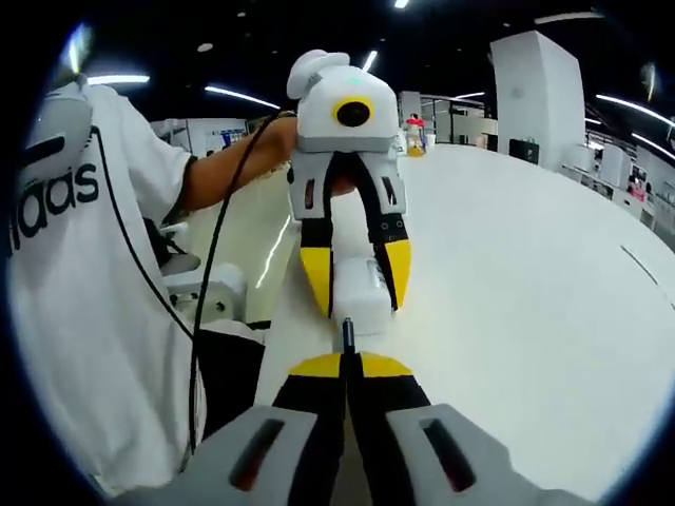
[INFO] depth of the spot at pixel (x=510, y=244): 22.4 centimetres
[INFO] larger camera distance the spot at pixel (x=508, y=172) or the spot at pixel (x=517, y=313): the spot at pixel (x=508, y=172)
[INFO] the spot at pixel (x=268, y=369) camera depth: 12.7 centimetres
